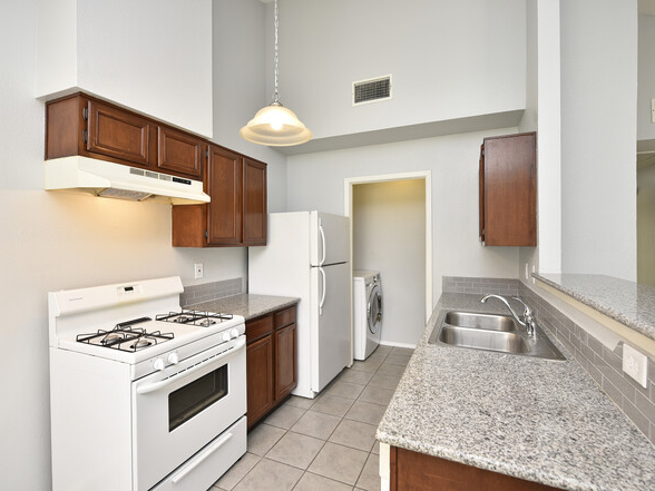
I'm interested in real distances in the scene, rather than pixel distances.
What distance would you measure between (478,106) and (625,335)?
251 centimetres

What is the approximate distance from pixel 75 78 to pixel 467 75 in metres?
2.95

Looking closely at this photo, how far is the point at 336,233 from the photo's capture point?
3.40m

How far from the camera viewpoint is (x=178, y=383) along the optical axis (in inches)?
67.1

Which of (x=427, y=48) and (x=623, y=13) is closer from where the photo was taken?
(x=623, y=13)

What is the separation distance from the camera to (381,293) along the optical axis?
4.56 m

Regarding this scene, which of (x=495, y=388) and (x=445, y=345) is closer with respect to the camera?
(x=495, y=388)

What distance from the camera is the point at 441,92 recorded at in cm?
301

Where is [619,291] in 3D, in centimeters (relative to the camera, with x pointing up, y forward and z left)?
(-19, 130, -122)

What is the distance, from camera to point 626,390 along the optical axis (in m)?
0.94

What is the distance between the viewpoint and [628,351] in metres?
0.93

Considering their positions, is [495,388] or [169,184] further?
[169,184]

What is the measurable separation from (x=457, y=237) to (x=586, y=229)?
53.1 inches

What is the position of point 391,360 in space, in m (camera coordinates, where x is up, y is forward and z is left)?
(-1.43, 3.98, -0.80)

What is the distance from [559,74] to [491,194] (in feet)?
2.79

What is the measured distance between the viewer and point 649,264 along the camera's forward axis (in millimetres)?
4018

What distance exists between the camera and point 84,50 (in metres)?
1.67

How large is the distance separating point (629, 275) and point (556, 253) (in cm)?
46

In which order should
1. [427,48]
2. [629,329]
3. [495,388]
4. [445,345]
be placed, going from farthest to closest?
[427,48] → [445,345] → [495,388] → [629,329]

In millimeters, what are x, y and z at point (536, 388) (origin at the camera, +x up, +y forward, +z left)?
(-525, 1157, -770)

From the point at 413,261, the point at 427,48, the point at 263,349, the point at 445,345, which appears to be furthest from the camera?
the point at 413,261

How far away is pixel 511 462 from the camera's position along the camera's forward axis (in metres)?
0.77

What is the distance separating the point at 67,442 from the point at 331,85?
3577 mm
